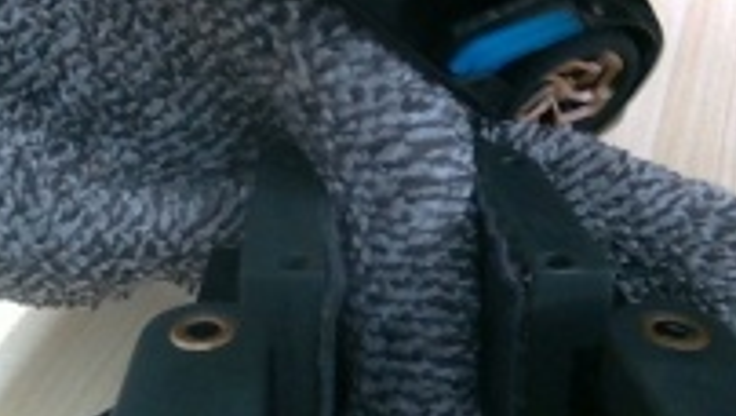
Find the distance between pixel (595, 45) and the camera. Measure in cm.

10.0 centimeters

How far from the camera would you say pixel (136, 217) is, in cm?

9.6 centimeters

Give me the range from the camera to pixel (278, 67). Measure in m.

0.087 meters

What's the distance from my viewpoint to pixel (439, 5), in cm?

8.9 centimeters

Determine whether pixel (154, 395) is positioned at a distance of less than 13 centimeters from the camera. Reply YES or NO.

YES

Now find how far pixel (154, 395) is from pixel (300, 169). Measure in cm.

3.7 centimeters

